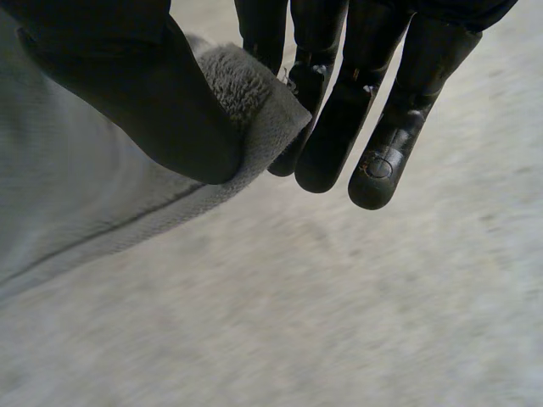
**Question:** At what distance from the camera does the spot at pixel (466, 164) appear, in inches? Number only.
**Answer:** 25.1

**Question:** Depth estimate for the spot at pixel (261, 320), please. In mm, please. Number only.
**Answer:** 530

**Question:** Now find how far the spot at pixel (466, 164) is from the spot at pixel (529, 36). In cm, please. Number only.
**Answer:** 36.6

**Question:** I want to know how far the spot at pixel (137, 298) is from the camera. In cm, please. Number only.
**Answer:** 51.9

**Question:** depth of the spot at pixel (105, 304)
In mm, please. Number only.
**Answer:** 512

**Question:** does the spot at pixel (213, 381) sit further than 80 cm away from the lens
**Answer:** No.

